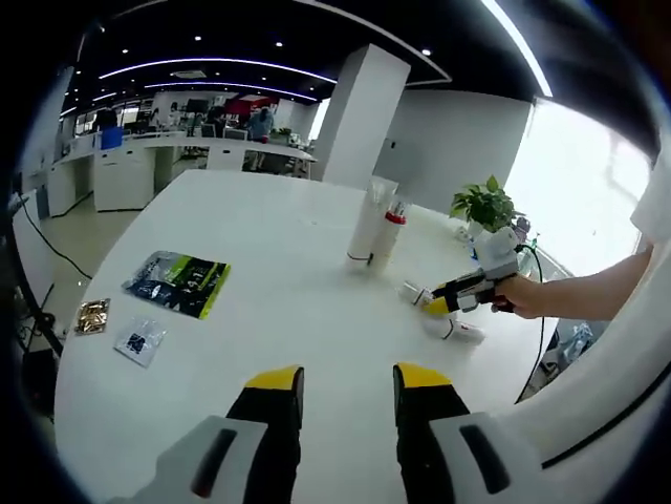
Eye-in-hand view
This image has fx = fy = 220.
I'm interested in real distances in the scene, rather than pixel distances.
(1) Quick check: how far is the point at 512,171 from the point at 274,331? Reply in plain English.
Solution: Roughly 107.6 inches in a straight line.
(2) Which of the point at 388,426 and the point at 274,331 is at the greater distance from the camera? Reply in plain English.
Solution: The point at 274,331 is farther.
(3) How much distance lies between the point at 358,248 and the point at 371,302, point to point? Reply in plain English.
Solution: ~4.3 inches
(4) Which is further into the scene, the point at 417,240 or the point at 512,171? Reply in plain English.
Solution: My answer is the point at 512,171.
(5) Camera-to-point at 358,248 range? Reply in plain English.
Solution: About 15.8 inches from the camera.
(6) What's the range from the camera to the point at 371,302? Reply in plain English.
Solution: It's 13.3 inches away.
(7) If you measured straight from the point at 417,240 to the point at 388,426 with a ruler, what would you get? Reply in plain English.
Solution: roughly 20.9 inches
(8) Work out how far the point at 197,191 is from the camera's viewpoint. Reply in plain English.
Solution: Approximately 19.9 inches.
